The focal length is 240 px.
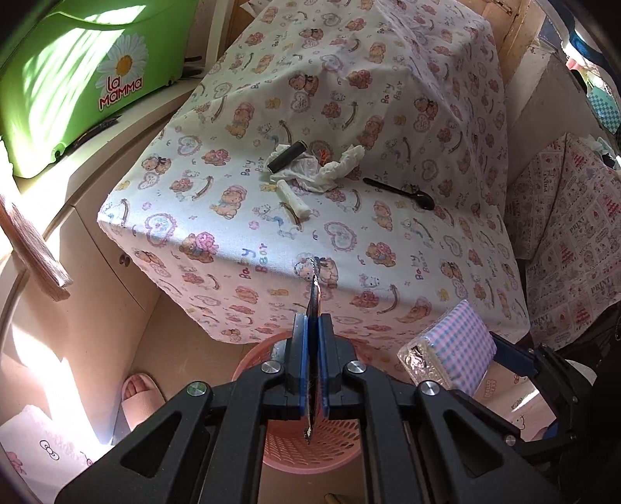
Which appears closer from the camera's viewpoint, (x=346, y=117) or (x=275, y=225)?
(x=275, y=225)

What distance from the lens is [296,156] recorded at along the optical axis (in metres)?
0.25

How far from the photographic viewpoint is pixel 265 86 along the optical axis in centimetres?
23.1

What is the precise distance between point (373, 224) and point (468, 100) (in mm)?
331

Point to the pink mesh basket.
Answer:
[272, 454]

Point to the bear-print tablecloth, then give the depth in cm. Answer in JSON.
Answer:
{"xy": [388, 97], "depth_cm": 24.6}

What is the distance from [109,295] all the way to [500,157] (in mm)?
806

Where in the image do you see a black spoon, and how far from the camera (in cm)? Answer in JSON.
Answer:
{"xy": [403, 192], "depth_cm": 30.5}

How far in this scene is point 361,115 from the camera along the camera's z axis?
0.27m

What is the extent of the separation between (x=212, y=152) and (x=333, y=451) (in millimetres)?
489

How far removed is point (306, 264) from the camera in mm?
198

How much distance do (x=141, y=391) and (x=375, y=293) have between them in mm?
519

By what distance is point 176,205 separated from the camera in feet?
0.64

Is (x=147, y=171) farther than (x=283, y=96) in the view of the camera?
No

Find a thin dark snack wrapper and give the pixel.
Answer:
(314, 289)

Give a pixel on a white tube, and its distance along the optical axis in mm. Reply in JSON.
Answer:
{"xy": [293, 197], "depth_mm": 230}

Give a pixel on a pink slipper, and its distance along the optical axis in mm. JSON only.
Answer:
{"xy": [139, 395], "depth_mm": 350}

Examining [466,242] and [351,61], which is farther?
[466,242]

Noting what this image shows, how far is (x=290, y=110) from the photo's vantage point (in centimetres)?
25.8

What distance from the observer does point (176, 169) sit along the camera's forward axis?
8.81 inches

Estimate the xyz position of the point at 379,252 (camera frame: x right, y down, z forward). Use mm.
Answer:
(69, -6, 229)

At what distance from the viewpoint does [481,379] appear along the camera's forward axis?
104mm

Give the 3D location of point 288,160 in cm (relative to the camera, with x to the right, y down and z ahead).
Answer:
(-2.2, -10.9, 24.8)
